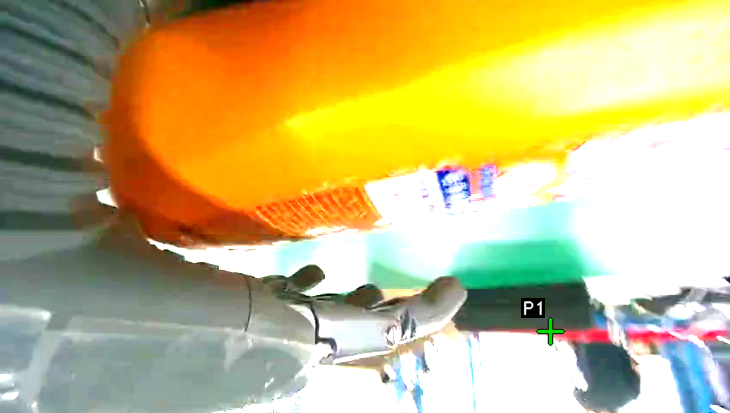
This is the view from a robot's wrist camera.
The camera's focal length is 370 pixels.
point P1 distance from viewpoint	0.688 m
